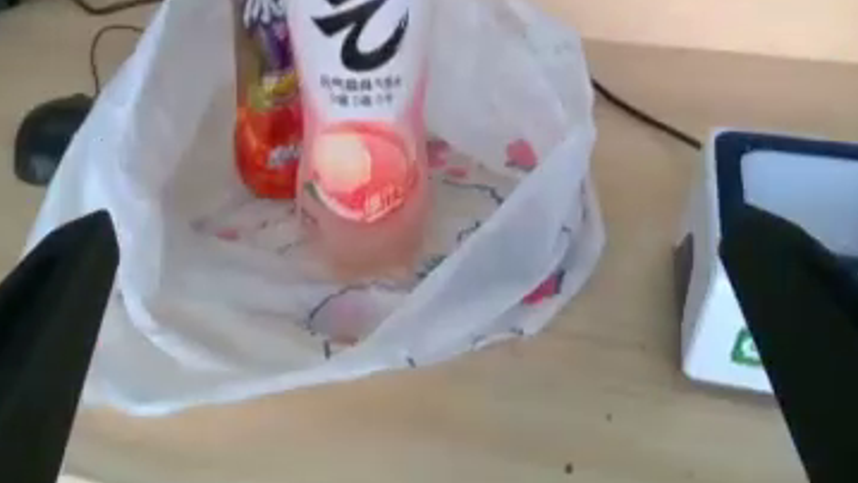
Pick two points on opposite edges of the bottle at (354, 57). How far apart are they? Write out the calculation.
Real size ~ 5.3 cm
Edges: (297, 57), (426, 57)
Apparent size = 426 - 297 = 129 px
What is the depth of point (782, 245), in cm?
11.1
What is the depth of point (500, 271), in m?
0.348
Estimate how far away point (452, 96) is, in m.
0.496
